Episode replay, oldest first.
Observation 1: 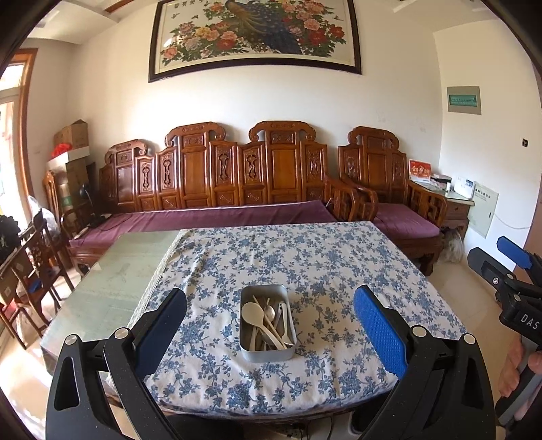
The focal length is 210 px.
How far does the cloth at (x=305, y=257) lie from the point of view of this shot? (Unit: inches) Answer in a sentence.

In this image, the depth of the cloth at (x=305, y=257) is roughly 30.3in.

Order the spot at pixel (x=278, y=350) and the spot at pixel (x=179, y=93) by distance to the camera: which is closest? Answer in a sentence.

Checking the spot at pixel (x=278, y=350) against the spot at pixel (x=179, y=93), the one with less depth is the spot at pixel (x=278, y=350).

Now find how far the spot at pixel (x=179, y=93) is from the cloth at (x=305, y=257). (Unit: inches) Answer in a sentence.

The Euclidean distance from the cloth at (x=305, y=257) to the spot at pixel (x=179, y=93) measures 64.1in.

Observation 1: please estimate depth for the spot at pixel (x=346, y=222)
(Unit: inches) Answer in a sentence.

Looking through the camera, the spot at pixel (x=346, y=222) is about 40.7in away.

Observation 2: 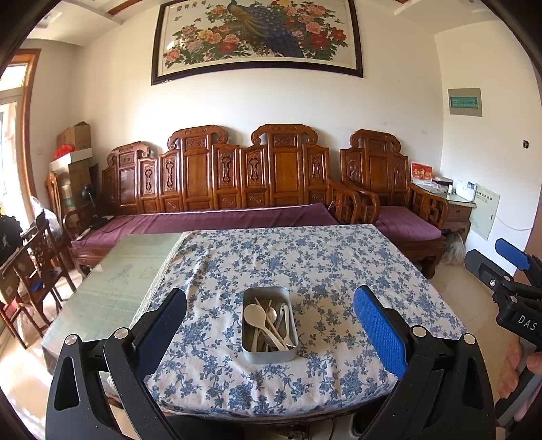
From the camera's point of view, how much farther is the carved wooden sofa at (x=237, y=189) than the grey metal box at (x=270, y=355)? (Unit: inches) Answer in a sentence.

The carved wooden sofa at (x=237, y=189) sits deeper in the scene than the grey metal box at (x=270, y=355), by 48.2in.

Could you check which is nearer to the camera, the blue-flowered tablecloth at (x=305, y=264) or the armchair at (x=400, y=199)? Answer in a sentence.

Between the blue-flowered tablecloth at (x=305, y=264) and the armchair at (x=400, y=199), the one more in the foreground is the blue-flowered tablecloth.

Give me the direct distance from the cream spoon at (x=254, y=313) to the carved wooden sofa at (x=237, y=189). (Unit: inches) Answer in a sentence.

distance from the cream spoon at (x=254, y=313) to the carved wooden sofa at (x=237, y=189) is roughly 49.1in

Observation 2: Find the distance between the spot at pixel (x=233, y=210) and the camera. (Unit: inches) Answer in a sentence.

From where the picture was taken, the spot at pixel (x=233, y=210) is about 62.9in away.

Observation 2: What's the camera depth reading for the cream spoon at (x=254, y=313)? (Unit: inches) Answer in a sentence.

The photo places the cream spoon at (x=254, y=313) at a depth of 19.6in.

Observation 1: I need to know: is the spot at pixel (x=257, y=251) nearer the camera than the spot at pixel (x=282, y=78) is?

Yes

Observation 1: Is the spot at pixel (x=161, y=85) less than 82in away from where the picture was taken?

Yes

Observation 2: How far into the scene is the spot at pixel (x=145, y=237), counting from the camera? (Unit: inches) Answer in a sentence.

The spot at pixel (x=145, y=237) is at a depth of 37.8in.

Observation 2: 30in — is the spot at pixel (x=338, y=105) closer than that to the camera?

No

